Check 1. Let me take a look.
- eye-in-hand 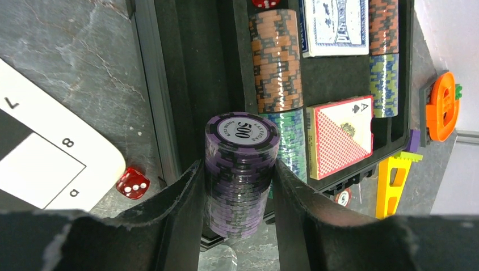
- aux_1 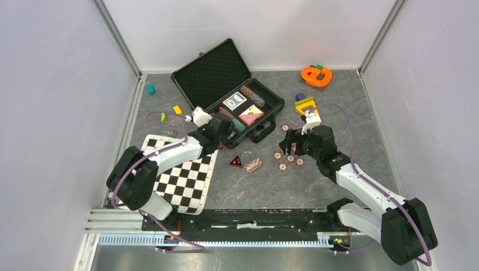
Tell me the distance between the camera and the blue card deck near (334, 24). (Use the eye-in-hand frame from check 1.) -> 0.209 m
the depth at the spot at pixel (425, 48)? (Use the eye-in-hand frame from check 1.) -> 0.460 m
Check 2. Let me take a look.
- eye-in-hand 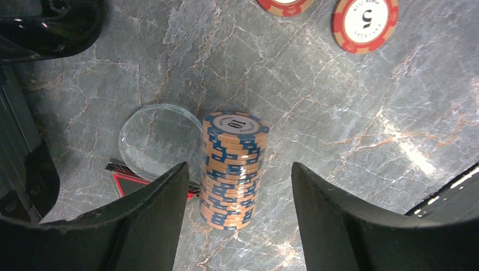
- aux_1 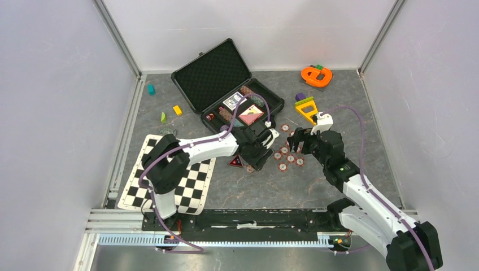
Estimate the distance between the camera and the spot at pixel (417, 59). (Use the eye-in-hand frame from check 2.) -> 0.160 m
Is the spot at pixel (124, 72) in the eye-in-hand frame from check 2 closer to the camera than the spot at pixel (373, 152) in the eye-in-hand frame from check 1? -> yes
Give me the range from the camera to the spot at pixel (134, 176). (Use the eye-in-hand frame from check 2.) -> 0.174 m
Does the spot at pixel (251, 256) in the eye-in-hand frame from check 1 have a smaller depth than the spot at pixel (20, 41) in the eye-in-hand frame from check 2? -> no
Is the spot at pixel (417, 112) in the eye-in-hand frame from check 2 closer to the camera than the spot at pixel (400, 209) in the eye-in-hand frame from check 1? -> yes
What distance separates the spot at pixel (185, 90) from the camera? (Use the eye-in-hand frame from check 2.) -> 0.157 m
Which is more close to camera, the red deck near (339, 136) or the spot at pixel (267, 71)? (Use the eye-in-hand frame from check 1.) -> the spot at pixel (267, 71)
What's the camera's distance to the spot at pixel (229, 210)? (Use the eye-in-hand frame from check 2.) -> 0.152 m
